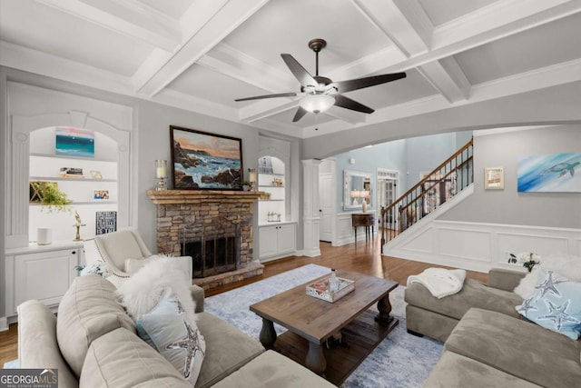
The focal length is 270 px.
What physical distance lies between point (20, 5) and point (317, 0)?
8.10 ft

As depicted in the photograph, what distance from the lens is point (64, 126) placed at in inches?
130

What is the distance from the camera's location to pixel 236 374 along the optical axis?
139cm

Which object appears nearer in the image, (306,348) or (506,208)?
(306,348)

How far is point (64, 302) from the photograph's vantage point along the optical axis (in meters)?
1.28

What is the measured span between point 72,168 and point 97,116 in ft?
2.43

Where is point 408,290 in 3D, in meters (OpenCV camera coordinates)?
(1.19, 0.96, 2.68)

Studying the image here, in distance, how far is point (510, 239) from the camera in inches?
183

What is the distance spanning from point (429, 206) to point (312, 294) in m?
5.94

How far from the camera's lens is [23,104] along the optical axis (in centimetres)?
299

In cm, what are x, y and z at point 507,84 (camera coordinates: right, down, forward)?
(283, -142, 350)

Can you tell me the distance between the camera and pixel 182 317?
143cm

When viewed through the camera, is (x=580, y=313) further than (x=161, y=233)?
No

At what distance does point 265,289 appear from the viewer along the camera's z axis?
156 inches

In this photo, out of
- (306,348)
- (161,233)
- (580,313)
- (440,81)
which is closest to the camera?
(580,313)

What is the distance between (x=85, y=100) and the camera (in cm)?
339

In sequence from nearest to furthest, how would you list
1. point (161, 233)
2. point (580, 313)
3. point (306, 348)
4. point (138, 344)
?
1. point (138, 344)
2. point (580, 313)
3. point (306, 348)
4. point (161, 233)

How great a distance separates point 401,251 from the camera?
5.84 metres

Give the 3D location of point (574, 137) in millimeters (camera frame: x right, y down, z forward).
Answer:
(4448, -882, 4195)

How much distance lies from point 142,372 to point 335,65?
3.34 metres

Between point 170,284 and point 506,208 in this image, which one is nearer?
point 170,284

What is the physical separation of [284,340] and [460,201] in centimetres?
443

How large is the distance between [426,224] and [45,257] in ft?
20.0
